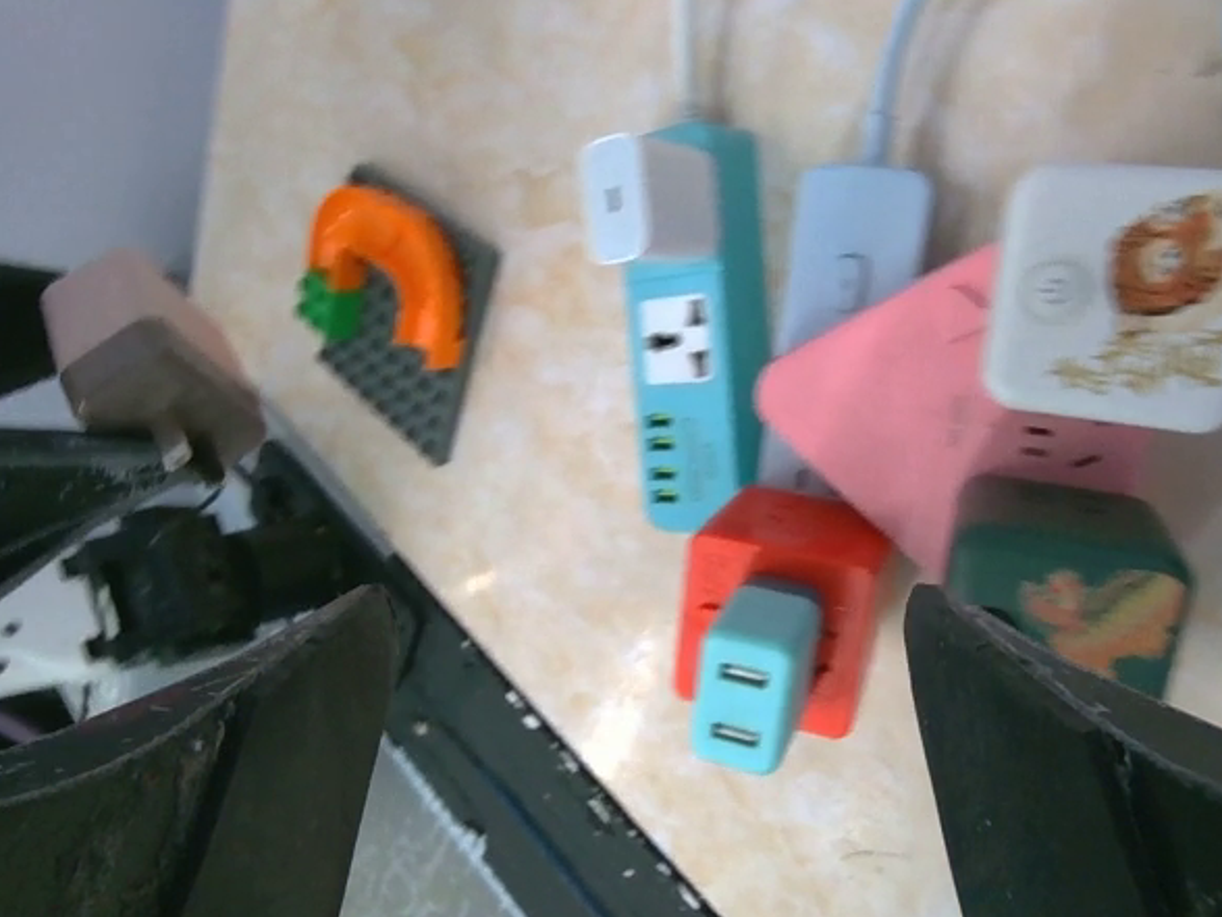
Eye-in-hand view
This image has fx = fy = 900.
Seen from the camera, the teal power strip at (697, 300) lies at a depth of 347 millimeters.
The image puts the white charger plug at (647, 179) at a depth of 304 millimeters.
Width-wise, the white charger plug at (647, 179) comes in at 49 millimeters.
